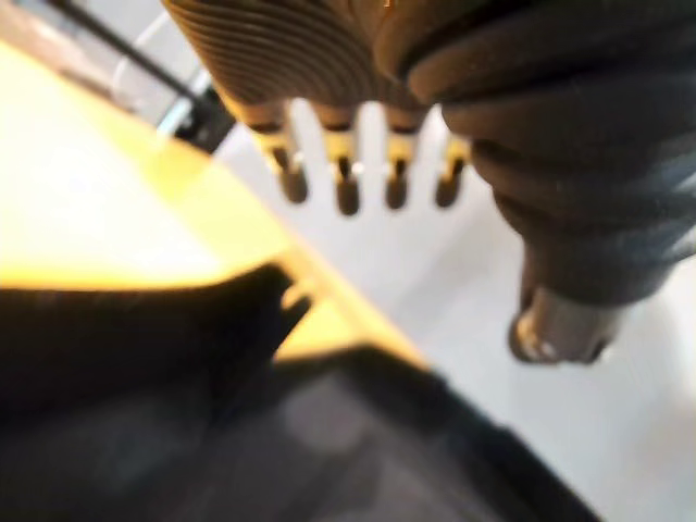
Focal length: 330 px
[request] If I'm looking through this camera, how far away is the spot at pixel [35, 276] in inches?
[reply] 3.7 inches.
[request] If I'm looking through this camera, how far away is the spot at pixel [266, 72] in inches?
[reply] 4.8 inches.
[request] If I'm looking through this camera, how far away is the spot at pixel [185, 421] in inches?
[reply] 4.0 inches.
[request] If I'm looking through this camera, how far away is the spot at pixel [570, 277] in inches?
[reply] 6.0 inches.
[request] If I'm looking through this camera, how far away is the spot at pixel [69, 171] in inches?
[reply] 6.3 inches.
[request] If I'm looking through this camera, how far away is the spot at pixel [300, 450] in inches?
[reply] 3.8 inches.
